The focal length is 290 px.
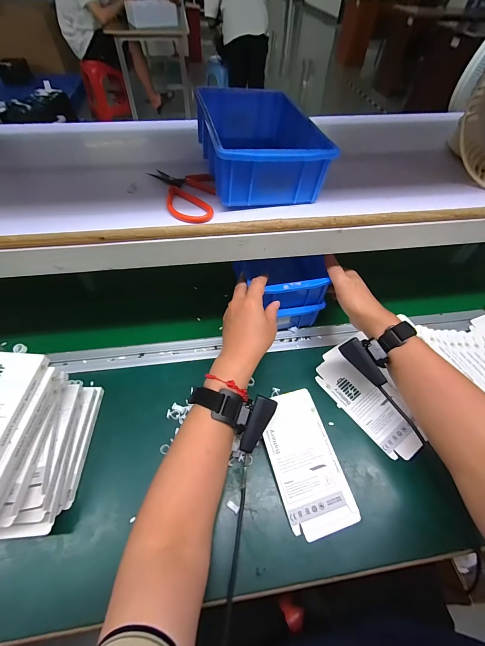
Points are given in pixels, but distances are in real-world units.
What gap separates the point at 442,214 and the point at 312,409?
305 mm

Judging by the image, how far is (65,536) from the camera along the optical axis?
0.339 meters

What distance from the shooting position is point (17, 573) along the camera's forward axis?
0.320 metres

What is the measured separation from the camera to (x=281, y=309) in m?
0.461

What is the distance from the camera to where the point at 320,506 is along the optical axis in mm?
358

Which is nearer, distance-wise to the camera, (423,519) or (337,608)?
(423,519)

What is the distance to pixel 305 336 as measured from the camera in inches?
20.50

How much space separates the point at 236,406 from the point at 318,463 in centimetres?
14.4

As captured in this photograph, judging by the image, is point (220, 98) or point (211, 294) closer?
point (220, 98)

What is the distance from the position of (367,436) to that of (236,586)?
0.244 meters

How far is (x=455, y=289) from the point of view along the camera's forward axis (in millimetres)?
1096

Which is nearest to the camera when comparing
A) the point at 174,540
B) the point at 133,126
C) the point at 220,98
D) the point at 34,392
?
the point at 174,540

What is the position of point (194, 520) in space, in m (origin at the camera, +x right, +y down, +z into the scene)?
(-0.048, 0.198, 0.290)

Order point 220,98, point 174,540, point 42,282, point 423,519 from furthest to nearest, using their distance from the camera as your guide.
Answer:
point 42,282, point 220,98, point 423,519, point 174,540

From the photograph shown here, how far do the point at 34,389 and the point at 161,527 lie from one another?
0.655 ft

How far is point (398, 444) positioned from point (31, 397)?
46.5 cm

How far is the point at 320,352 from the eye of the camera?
488 millimetres

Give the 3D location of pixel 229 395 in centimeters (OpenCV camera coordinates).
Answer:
(-1.5, 8.5, 33.6)

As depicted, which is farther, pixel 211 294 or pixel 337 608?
pixel 211 294

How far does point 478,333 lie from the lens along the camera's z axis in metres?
0.499

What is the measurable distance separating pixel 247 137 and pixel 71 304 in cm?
55.8

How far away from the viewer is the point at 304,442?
0.394m

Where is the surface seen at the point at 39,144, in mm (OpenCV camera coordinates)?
(-326, -288, 465)
